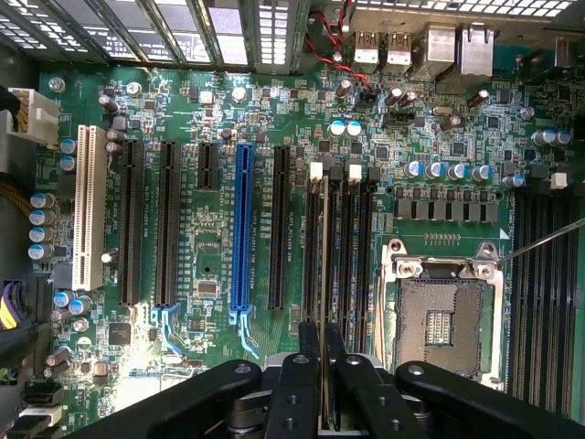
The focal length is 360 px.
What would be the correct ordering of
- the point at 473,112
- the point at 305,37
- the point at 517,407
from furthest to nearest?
the point at 473,112, the point at 305,37, the point at 517,407

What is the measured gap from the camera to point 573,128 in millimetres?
215

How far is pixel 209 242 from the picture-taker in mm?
203

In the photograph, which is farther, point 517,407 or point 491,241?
point 491,241

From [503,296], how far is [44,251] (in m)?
0.260

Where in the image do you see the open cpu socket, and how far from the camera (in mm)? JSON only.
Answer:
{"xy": [444, 316], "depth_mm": 209}

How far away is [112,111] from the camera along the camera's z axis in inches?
7.77

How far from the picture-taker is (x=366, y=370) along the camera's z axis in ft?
0.340

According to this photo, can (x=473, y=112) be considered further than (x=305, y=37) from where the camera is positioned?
Yes

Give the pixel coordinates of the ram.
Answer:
[324, 273]

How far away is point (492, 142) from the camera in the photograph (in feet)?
0.696

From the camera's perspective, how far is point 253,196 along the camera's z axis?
205 mm

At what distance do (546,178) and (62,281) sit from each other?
28.1 cm

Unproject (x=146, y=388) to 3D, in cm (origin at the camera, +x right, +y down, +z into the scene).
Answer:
(-8.2, 9.3, 20.1)

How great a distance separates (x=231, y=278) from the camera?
196 millimetres

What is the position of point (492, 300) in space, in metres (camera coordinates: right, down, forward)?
(0.119, 0.046, 0.212)

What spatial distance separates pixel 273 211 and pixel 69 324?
0.427ft

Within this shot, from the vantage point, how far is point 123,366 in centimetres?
20.1

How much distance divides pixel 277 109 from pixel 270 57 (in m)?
0.030
